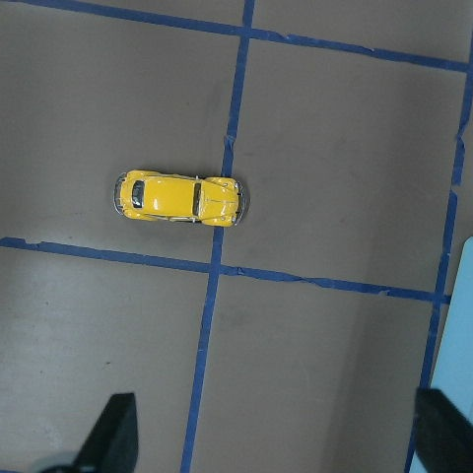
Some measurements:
[request] How far do you have to raise or lower the gripper, in its own frame, to point straight at the yellow car, in inches? Round it.
[reply] Up 3 inches
[request] Would the gripper have to move left or right to meet the yellow car?
[reply] Left
[request] How far does the hand need to go straight ahead to be even with the yellow car, in inches? Round it.
[reply] 11 inches
